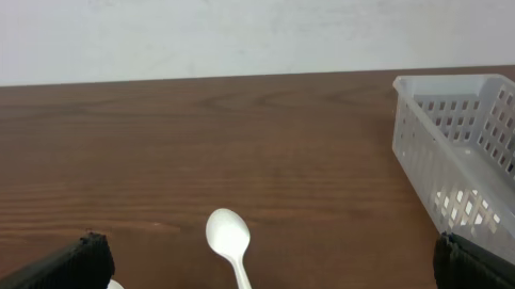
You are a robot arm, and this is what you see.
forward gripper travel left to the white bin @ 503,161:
25.1 cm
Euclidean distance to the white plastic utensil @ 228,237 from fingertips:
21.5 cm
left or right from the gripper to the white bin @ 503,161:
right
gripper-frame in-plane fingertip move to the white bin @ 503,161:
right by 25.6 cm and down by 12.2 cm
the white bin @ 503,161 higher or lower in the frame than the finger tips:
higher
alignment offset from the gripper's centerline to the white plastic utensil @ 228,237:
left by 3.4 cm and down by 14.2 cm
